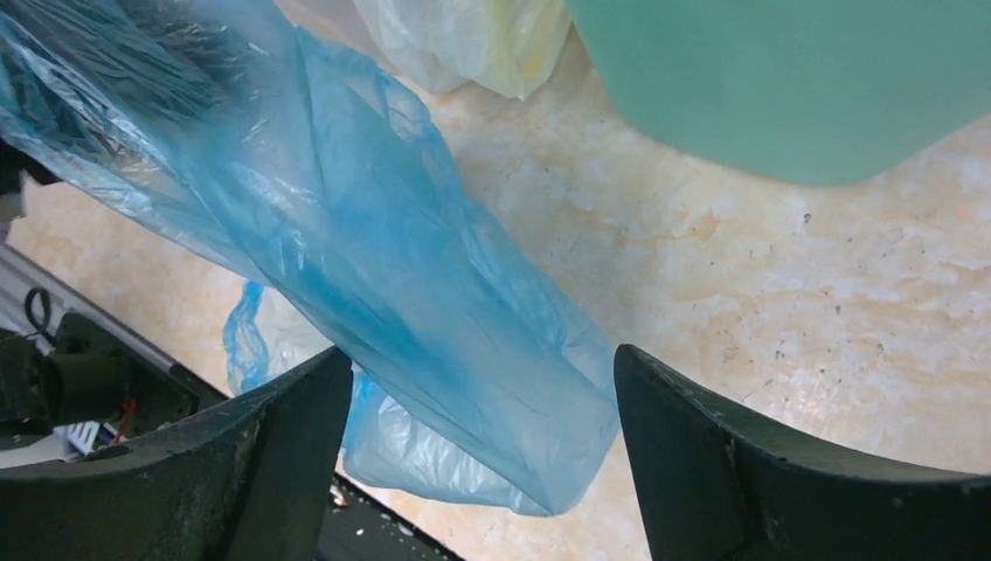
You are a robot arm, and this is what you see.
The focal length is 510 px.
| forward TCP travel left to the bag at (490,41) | 191 millimetres. |
